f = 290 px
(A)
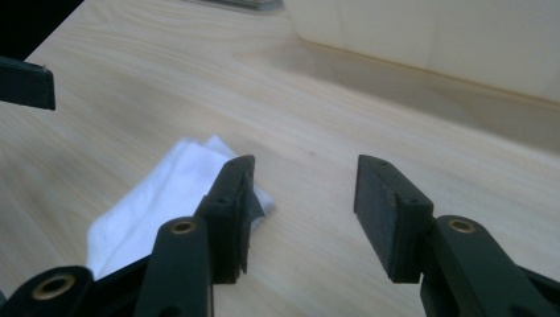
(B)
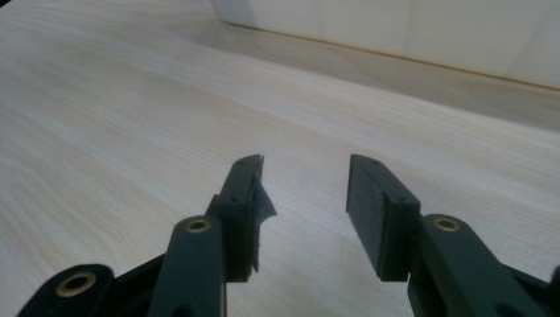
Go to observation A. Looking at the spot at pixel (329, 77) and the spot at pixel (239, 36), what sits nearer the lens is the spot at pixel (329, 77).
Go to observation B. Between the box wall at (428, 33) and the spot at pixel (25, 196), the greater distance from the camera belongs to the spot at pixel (25, 196).
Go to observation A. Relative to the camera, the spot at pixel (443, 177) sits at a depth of one hundred fifty-two millimetres.
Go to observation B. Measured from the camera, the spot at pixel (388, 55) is one hundred ninety-one millimetres away.
